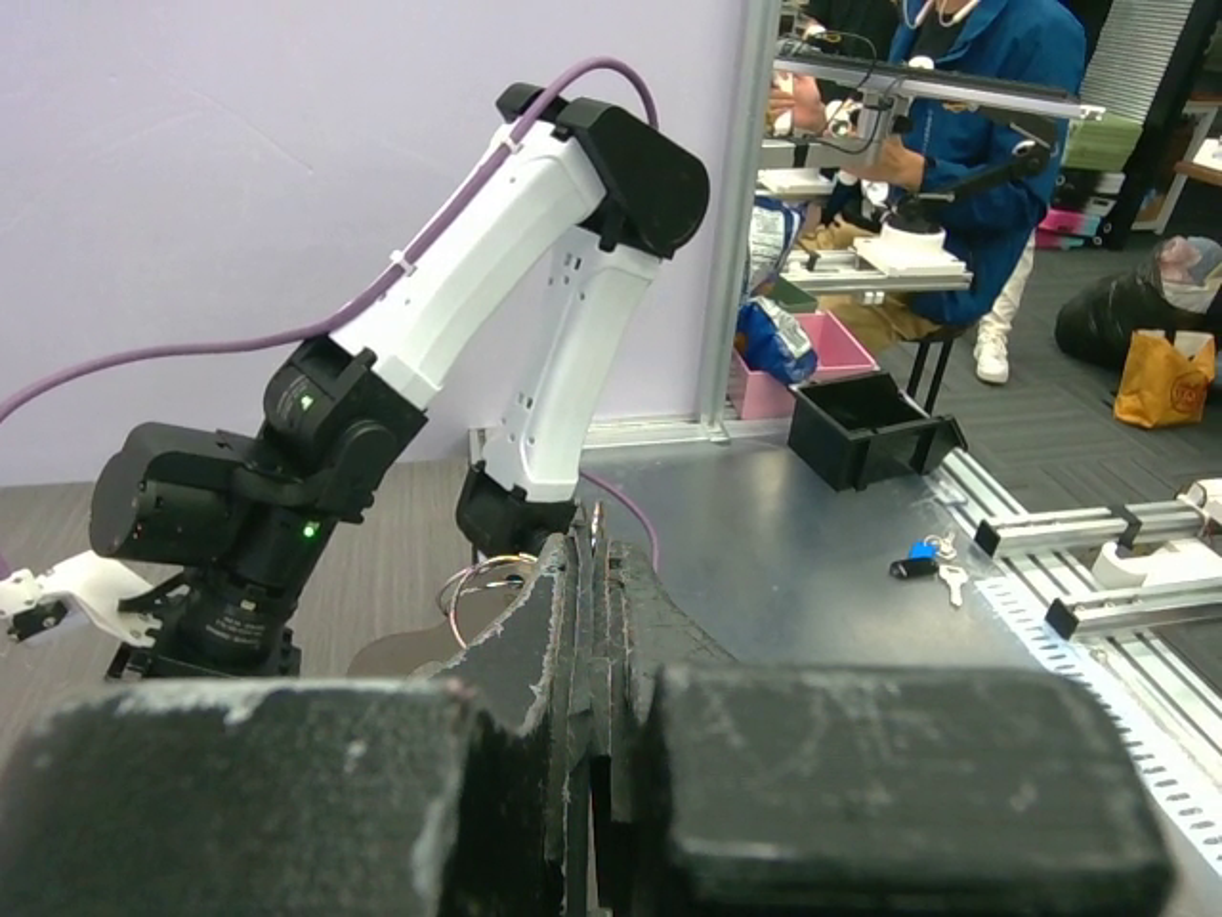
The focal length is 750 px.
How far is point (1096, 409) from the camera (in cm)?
267.1
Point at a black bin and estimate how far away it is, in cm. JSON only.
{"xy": [888, 438], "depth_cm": 80.4}
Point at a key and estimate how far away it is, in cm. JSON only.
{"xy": [951, 574], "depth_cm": 72.2}
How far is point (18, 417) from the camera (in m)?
0.765
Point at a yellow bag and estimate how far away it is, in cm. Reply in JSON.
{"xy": [1165, 386], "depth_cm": 253.9}
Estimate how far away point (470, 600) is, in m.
0.634
